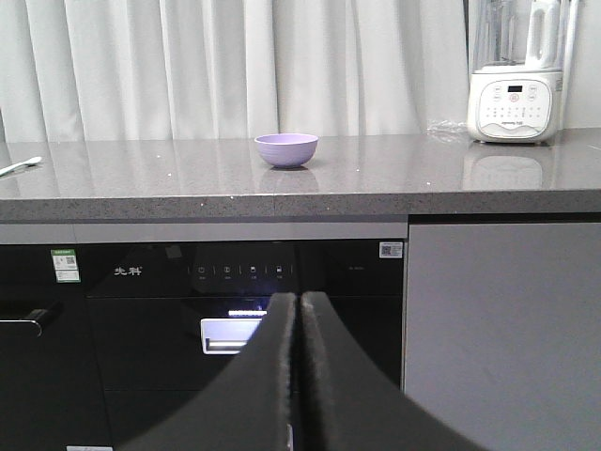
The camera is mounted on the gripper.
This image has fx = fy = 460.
(1) How do pixel (282, 421) and pixel (130, 56) compare, which is closer to the camera?
Solution: pixel (282, 421)
(2) How do pixel (530, 204) and pixel (571, 57) compare, which is closer to the camera?
Solution: pixel (530, 204)
(3) How do pixel (95, 220) and pixel (104, 43) compare, which is closer to the camera?
Solution: pixel (95, 220)
(4) If you measured straight from pixel (571, 57) to pixel (377, 126) with a ruler, what would you get, in metres? Digits only.
Solution: 0.54
(5) Depth reading at pixel (377, 126), in metres? Digits only.
Solution: 1.38
(6) Distance of pixel (282, 421) relative to pixel (104, 43), in metres? Digits only.
Solution: 1.50
(7) Find the real distance, not the image one, between pixel (95, 220) and pixel (530, 204). Measure in metres. Digits only.
Solution: 0.73
